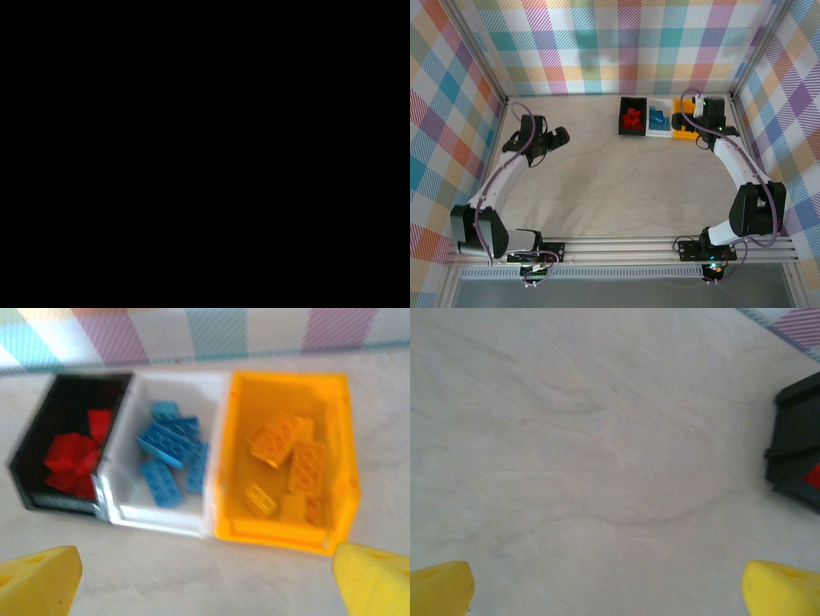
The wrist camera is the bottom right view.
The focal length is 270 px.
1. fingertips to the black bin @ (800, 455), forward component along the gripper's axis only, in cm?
22.4 cm.
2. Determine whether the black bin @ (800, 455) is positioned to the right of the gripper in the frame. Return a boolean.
True
